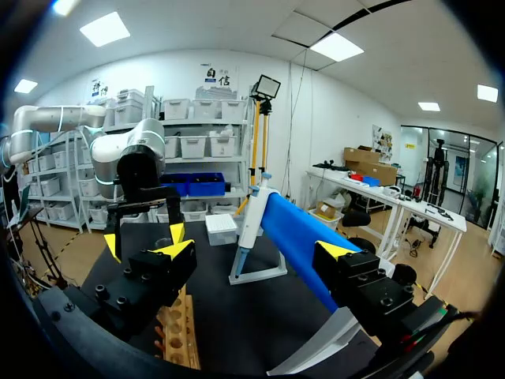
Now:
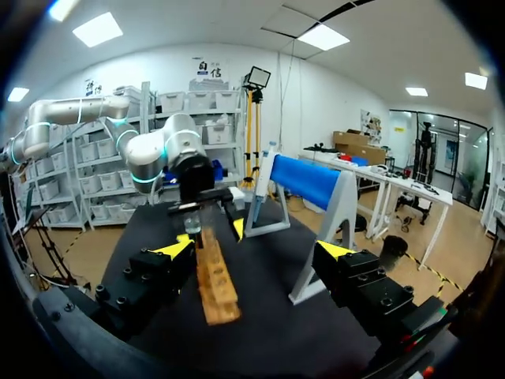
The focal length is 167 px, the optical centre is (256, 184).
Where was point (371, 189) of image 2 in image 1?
[380, 208]
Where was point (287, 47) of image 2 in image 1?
[299, 57]
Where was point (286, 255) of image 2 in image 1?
[276, 315]
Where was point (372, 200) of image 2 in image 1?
[383, 223]
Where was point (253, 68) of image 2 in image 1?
[262, 76]
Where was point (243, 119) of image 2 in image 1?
[249, 131]
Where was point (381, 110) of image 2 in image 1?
[393, 126]
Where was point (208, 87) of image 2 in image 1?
[215, 95]
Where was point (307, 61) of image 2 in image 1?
[319, 72]
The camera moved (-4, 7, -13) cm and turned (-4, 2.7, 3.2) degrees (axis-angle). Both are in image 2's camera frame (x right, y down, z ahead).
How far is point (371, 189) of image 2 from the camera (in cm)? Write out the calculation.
In image 1: (380, 208)
Lens distortion: too large to triangulate
Estimated depth ≈ 315.2 cm
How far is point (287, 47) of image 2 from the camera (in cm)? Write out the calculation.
In image 1: (299, 57)
Lens distortion: too large to triangulate
Estimated depth ≈ 206.6 cm
